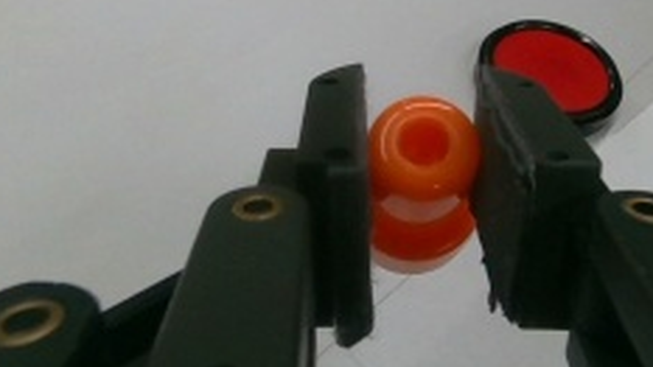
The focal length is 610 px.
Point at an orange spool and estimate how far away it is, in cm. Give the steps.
Position in the image: (424, 149)
Endpoints: (424, 96), (424, 270)
Apparent span = 270 - 96 = 174 px
Physical span ≈ 3.3 cm
Depth = focal length × physical span / apparent span = 610 × 3.3 / 174 = 11.6 cm
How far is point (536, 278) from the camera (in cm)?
8.8
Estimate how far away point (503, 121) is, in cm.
9.7
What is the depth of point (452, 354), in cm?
20.6
